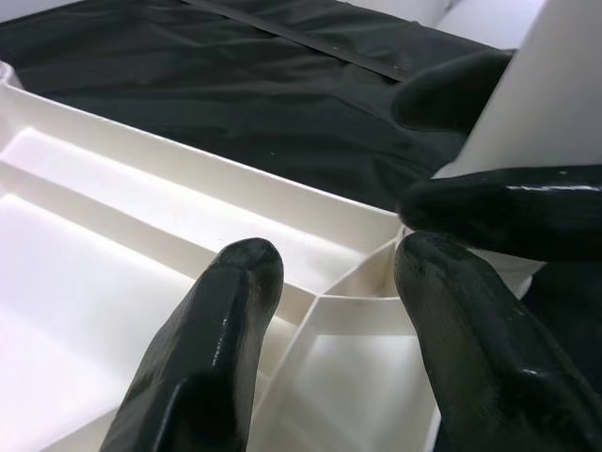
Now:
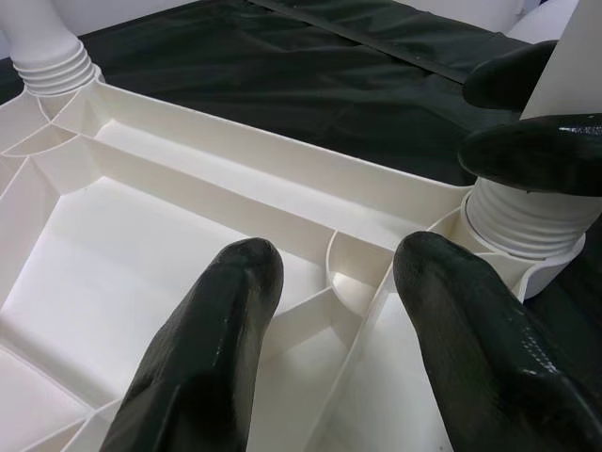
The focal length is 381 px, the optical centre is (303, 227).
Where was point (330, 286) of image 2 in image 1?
hidden
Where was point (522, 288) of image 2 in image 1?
hidden
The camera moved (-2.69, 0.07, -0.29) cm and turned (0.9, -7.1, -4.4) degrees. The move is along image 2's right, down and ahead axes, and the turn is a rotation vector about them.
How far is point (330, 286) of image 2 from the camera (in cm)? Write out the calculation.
Same point in image 1: hidden, so can't triangulate
Depth ≈ 17.8 cm
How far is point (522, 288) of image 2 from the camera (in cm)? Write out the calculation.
Same point in image 1: hidden, so can't triangulate
Depth ≈ 17.0 cm
